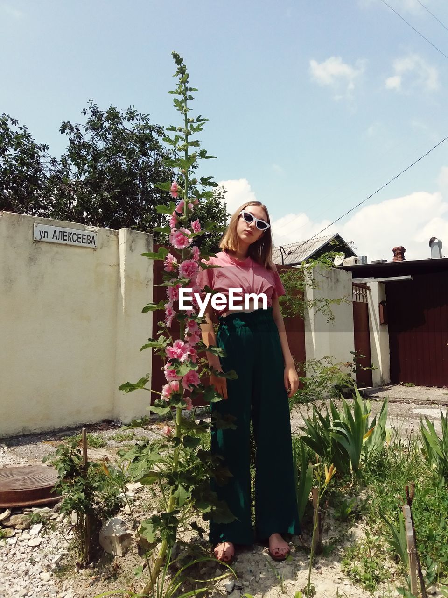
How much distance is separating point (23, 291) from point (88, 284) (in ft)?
2.38

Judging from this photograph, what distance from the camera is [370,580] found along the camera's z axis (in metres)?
1.90

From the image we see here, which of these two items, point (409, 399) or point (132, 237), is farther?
point (409, 399)

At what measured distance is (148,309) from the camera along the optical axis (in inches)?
74.7

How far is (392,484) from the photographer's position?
245 cm

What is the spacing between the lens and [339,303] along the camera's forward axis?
24.6ft

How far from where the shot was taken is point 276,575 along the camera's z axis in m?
1.98

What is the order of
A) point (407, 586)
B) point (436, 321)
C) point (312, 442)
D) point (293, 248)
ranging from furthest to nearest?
1. point (293, 248)
2. point (436, 321)
3. point (312, 442)
4. point (407, 586)

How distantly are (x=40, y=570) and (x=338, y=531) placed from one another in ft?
5.07

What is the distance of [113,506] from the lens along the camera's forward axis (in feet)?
7.72

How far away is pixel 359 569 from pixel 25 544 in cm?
173

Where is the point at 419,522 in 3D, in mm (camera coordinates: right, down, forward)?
(931, 1059, 2055)

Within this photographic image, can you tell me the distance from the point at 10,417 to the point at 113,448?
3.76ft

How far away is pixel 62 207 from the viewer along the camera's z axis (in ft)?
36.5

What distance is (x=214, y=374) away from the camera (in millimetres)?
1967

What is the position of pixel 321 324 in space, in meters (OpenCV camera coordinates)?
(1.75, 0.46, 7.75)

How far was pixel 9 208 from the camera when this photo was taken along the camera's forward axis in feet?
36.2

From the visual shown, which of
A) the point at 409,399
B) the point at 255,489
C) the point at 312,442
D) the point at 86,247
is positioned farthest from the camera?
the point at 409,399

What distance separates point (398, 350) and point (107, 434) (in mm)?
7241

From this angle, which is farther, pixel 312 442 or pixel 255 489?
pixel 312 442

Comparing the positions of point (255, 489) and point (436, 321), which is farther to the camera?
point (436, 321)

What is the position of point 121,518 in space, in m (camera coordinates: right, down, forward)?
(-0.58, 1.23, 2.42)

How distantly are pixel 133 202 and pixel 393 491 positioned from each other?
34.2 feet
